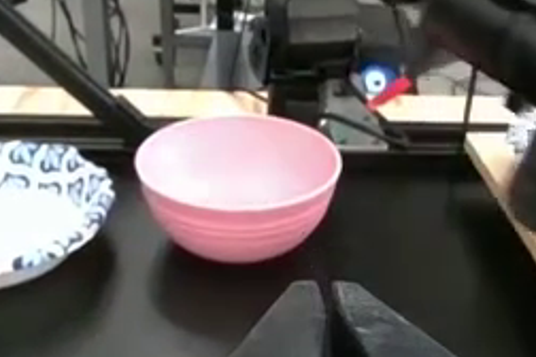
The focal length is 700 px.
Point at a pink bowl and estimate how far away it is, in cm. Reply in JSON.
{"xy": [237, 173], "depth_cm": 55.9}
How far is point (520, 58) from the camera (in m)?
0.304
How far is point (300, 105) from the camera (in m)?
0.627
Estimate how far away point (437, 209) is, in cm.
58.6
